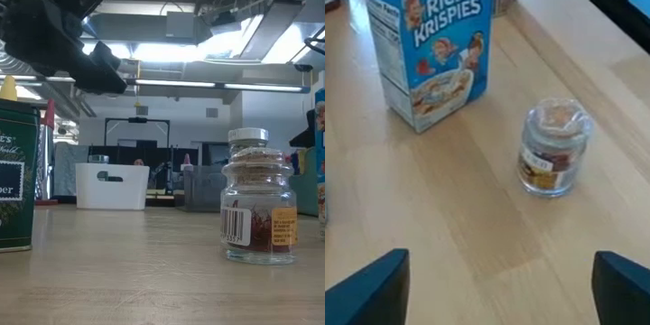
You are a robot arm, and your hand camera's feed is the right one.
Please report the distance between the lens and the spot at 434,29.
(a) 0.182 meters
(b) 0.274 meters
b
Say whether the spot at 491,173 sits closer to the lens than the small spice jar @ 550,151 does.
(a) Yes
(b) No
b
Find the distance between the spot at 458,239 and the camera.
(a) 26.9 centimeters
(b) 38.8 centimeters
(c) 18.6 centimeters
a
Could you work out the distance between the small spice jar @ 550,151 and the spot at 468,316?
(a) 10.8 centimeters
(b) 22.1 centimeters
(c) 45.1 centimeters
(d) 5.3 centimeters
a
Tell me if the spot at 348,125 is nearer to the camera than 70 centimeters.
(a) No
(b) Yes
b
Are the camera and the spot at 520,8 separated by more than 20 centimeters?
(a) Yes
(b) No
a
